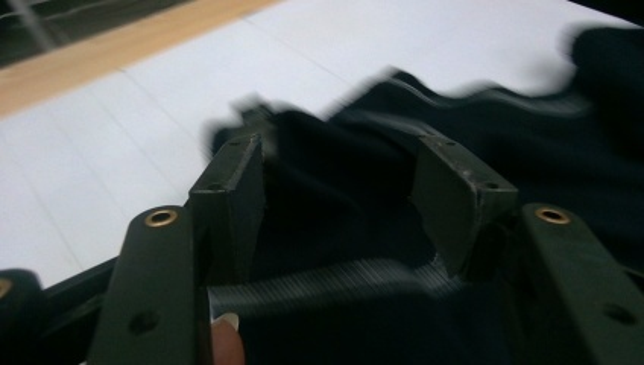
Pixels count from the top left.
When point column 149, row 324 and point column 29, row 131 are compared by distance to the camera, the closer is point column 149, row 324.
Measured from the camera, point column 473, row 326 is 140 millimeters away.
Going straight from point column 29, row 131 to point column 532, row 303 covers 294 millimeters.
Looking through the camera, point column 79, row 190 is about 196 millimeters away.
